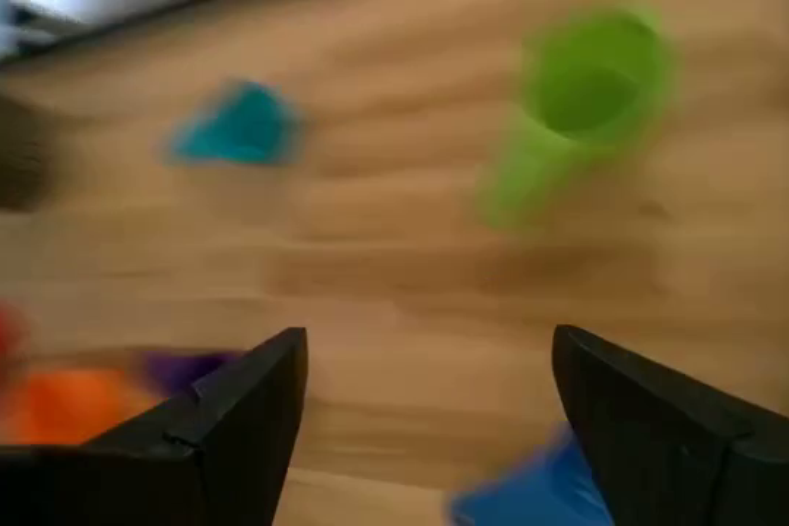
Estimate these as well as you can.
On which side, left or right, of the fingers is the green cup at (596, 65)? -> Right, no doubt.
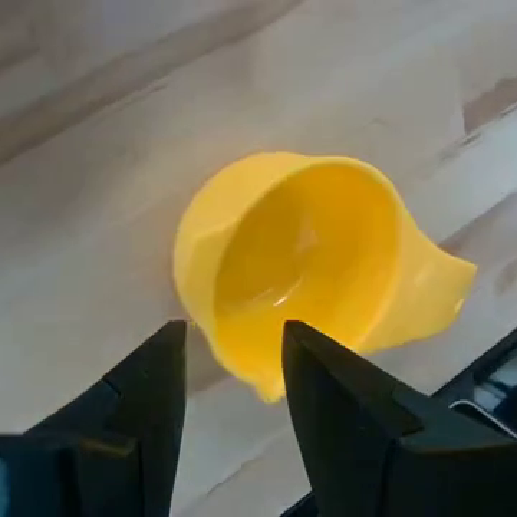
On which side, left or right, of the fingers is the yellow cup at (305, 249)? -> Right, no doubt.
